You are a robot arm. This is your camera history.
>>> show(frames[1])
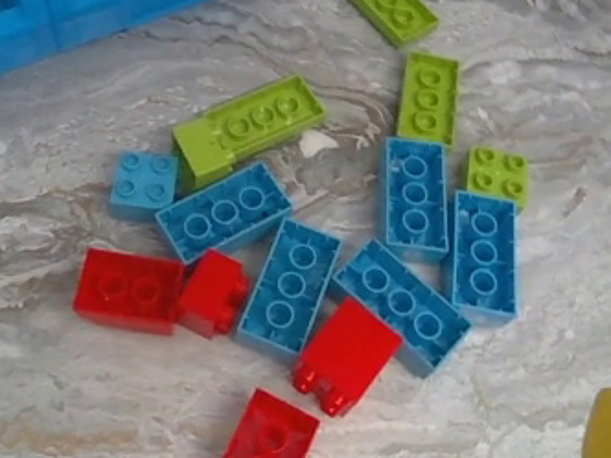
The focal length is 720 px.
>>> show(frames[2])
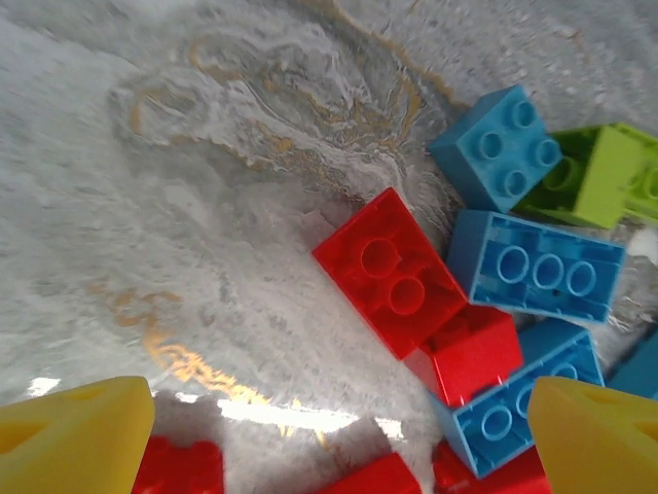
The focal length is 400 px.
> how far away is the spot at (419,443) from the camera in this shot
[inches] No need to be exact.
about 7 inches
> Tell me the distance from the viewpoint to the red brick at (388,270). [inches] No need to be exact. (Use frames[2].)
about 5 inches
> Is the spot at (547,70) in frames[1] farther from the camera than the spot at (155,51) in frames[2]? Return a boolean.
true
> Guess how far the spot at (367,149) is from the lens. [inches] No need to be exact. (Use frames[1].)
about 16 inches
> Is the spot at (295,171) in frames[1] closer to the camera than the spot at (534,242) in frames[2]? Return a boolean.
false
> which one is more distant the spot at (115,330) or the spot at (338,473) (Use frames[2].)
the spot at (338,473)
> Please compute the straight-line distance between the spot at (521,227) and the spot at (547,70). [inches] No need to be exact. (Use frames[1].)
about 5 inches
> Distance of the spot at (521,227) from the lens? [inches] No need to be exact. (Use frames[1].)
about 16 inches
